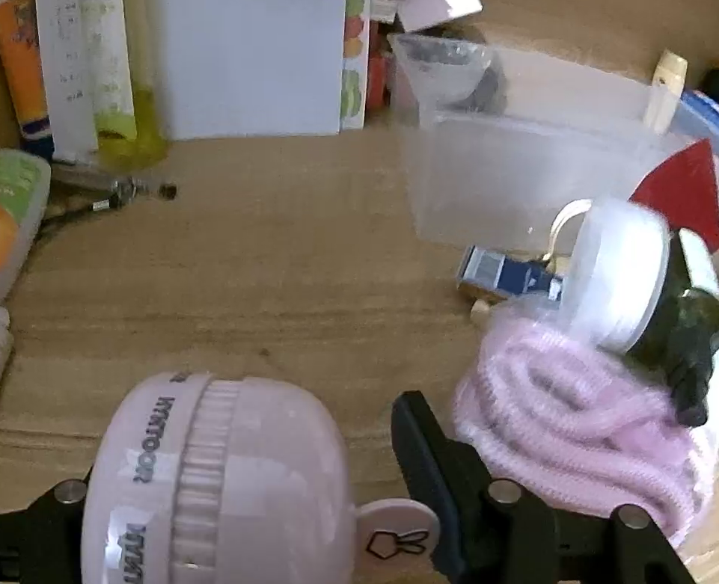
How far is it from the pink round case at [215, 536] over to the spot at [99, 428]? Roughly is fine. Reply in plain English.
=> approx 108 millimetres
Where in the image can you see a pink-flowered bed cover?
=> The camera can't see the pink-flowered bed cover from here.
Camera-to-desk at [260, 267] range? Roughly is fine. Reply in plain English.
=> Close to 206 millimetres.
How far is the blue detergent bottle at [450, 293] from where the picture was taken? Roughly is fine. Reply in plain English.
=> This image doesn't seem to have a blue detergent bottle in it.
